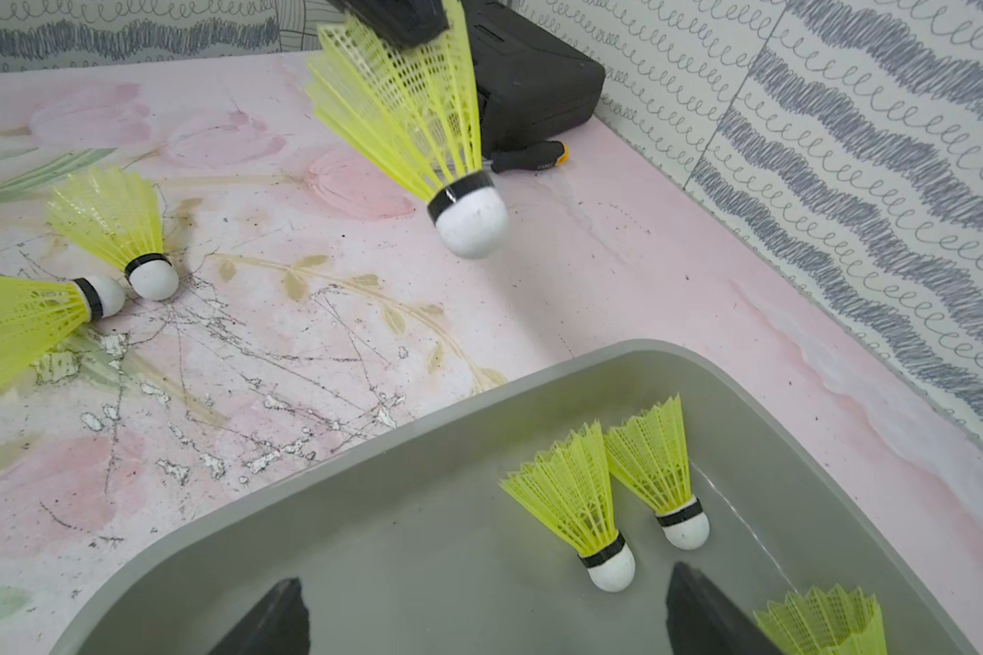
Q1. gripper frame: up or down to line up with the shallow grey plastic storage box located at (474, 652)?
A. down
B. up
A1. A.

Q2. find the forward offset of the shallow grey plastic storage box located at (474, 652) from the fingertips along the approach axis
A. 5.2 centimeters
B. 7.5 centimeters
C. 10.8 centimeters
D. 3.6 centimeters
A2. B.

